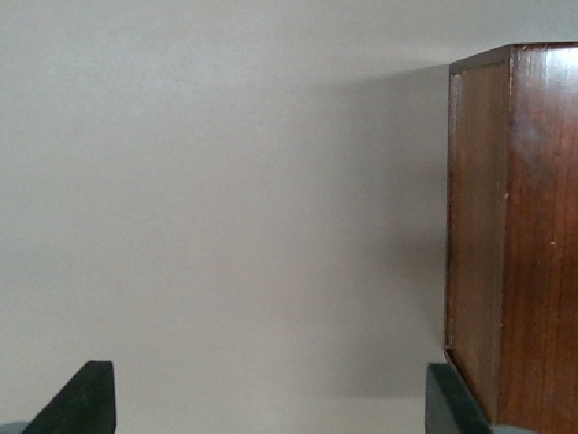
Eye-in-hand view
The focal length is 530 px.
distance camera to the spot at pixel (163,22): 59.6cm
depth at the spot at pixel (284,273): 64.4cm
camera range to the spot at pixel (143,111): 61.8cm
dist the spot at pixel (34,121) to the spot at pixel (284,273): 34.8cm
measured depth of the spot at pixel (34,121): 63.1cm
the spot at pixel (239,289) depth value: 65.3cm
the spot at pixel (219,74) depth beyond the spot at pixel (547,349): 18.0cm
